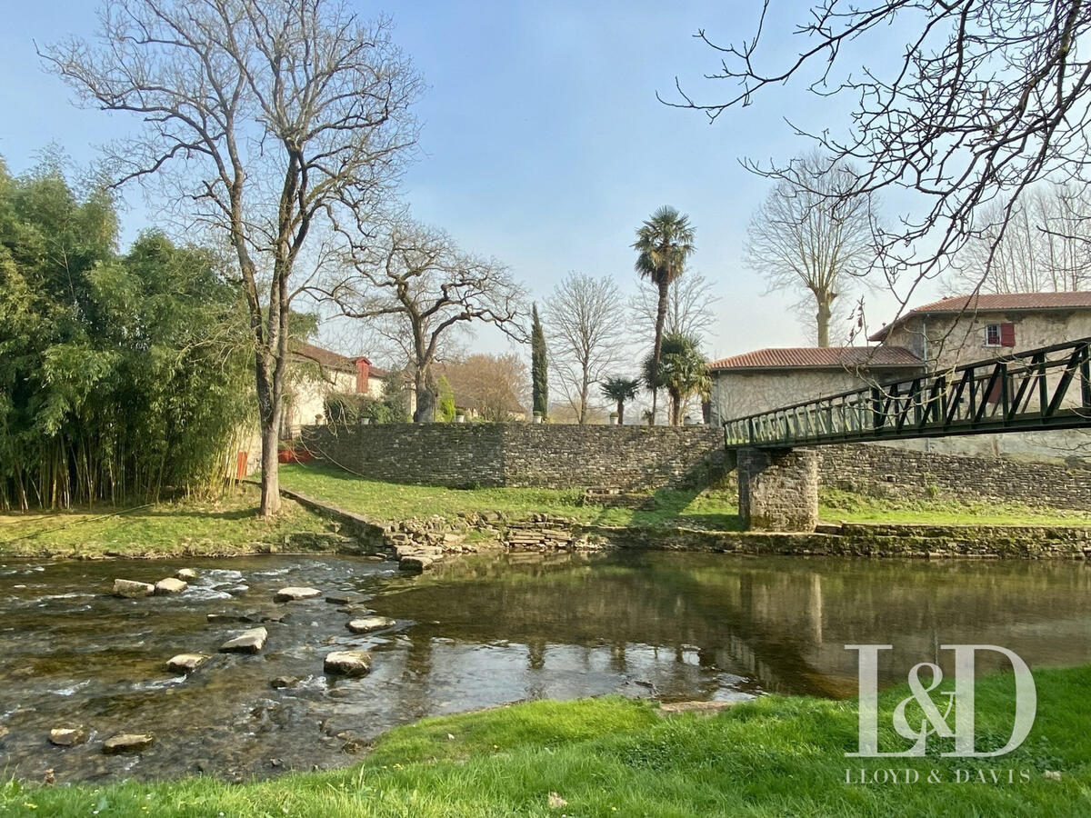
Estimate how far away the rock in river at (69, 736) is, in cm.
518.4
